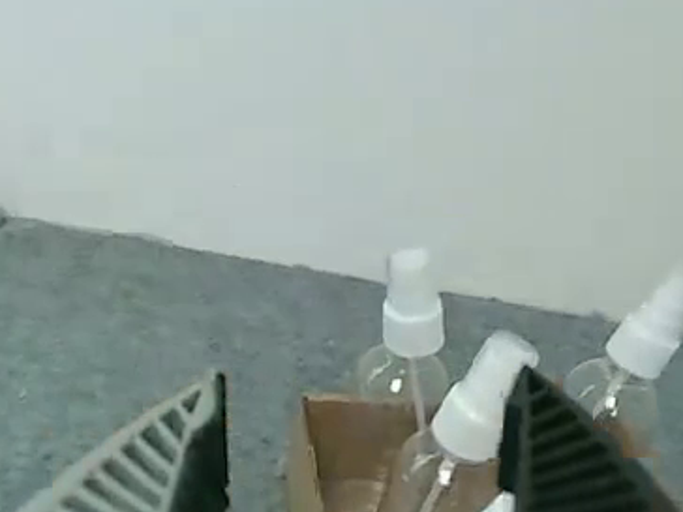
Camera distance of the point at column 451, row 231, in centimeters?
The distance from the camera to the point at column 451, row 231 is 53.9 centimeters.
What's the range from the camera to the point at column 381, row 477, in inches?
The point at column 381, row 477 appears at a camera distance of 15.7 inches.
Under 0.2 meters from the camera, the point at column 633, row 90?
No
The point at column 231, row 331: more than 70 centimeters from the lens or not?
No
